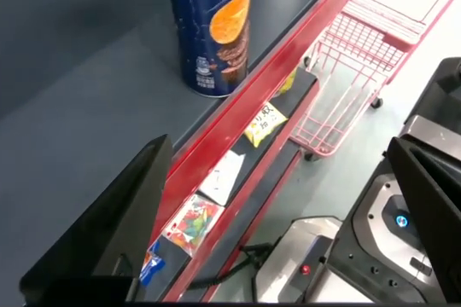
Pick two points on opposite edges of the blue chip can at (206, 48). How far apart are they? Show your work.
Physical size ≈ 5.8 cm
Endpoints: (180, 48), (248, 48)
Apparent size = 248 − 180 = 68 px
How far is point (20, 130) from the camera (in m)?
0.24
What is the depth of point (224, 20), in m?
0.21
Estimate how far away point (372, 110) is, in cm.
159.9
